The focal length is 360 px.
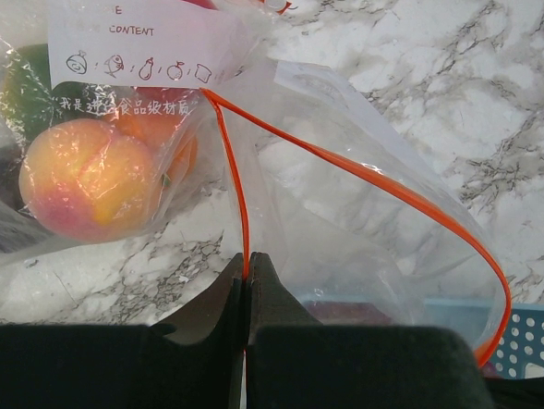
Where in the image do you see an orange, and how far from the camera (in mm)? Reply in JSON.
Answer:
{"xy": [167, 138], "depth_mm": 233}

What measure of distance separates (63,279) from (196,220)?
0.125 metres

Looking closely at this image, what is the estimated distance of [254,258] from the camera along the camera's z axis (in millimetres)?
134

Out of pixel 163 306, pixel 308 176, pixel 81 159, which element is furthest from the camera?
pixel 308 176

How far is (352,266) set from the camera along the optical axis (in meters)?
0.379

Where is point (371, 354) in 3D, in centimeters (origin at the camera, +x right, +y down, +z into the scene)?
(0.9, 1.3, 3.1)

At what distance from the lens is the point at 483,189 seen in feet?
1.421

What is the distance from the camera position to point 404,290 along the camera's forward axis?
0.395m

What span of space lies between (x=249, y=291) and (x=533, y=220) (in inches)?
19.09

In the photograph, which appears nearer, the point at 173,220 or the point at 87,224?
the point at 87,224

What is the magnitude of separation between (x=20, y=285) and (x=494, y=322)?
48.5 cm

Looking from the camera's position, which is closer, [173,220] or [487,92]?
[173,220]

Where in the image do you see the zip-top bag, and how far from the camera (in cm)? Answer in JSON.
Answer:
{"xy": [366, 221], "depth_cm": 38.9}

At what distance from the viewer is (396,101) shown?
0.406 m

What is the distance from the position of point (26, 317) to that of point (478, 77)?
0.538 m

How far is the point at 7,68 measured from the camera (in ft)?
0.622

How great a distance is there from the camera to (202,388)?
0.052m

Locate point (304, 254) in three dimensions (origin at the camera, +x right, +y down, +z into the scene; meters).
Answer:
(0.033, 0.051, 0.367)

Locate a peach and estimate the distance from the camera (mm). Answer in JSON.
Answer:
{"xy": [90, 179], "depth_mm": 212}

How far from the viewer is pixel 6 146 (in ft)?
0.635
